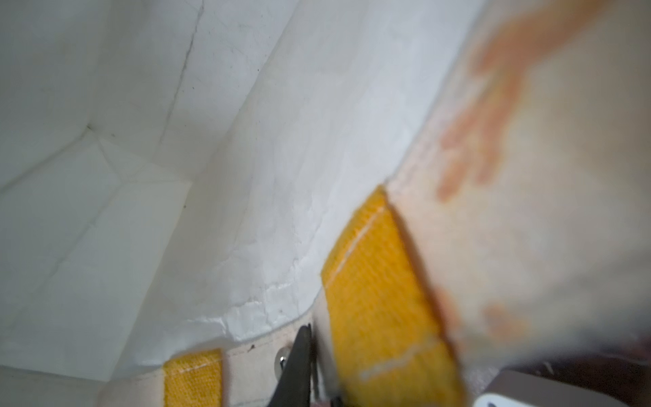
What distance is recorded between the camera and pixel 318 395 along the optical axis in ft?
0.278

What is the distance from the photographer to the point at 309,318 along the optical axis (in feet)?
0.342

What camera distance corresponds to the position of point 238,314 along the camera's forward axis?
0.140 metres

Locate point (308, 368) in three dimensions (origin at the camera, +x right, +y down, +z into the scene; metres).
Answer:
(-0.003, 0.048, 0.072)

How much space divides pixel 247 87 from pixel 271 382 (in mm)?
239

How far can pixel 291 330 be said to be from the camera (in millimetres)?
111

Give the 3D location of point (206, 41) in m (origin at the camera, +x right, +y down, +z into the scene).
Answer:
(-0.103, -0.141, 0.213)

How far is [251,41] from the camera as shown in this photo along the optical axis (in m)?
0.211

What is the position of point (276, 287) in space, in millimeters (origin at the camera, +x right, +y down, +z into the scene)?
(-23, 43, 127)

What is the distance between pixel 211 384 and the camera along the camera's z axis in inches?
5.33

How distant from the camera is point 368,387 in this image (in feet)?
0.254

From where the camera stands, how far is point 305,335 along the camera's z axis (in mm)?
85

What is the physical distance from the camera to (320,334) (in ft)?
0.314
